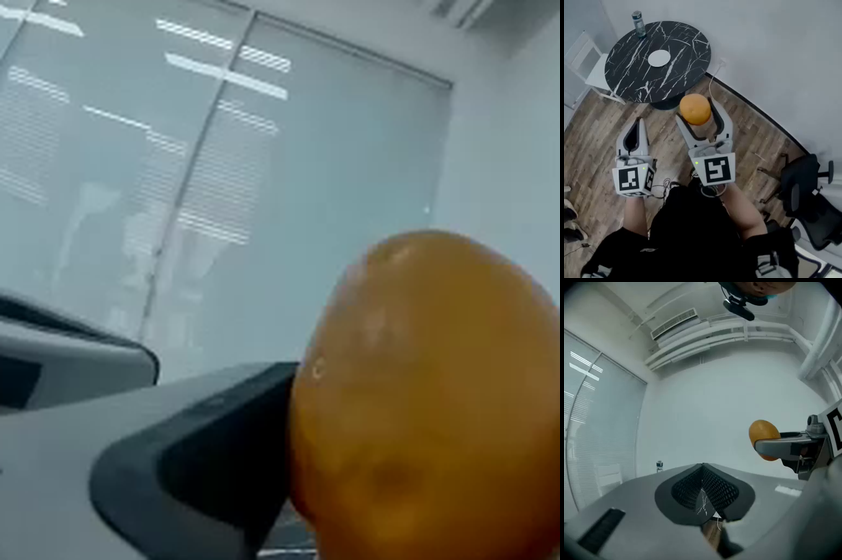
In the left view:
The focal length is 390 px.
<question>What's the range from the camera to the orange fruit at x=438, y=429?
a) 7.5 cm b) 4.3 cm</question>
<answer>a)</answer>
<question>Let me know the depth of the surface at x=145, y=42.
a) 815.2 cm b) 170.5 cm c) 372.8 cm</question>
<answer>b)</answer>
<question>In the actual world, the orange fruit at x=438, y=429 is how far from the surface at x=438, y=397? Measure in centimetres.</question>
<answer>0.7 cm</answer>
